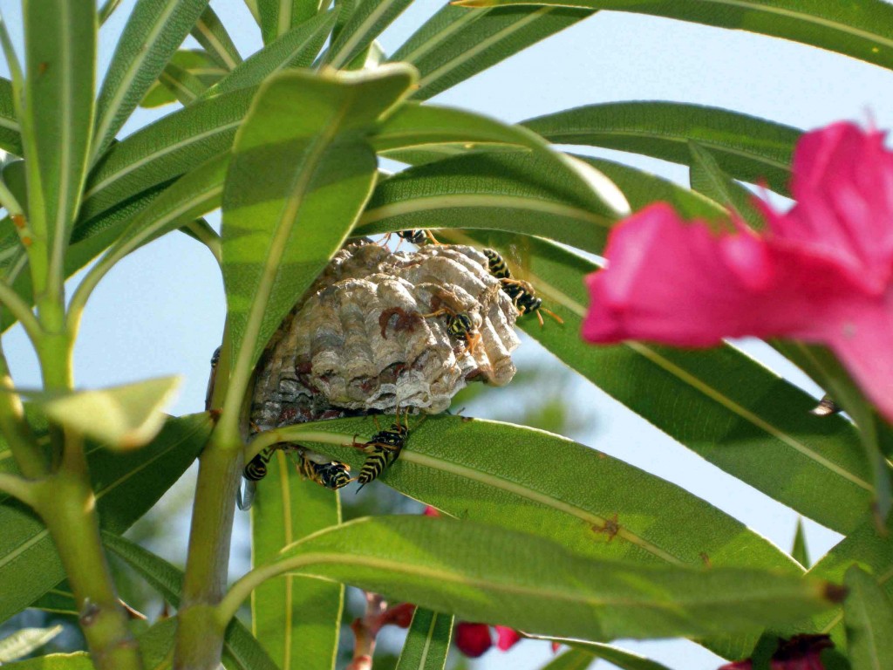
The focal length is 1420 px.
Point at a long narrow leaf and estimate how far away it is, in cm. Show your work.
Pixel: (538, 583)
Edge pixels: (239, 583), (828, 605)
Span in the image = √((828 − 239)² + (605 − 583)²) = 589 px
Actual span ≈ 14.0 cm
Distance = focal length × actual span ÷ span in the image = 1420 × 14.0 ÷ 589 = 33.8 cm
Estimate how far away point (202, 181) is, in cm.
38.6
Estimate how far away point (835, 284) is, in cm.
25.1
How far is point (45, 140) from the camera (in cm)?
39.1
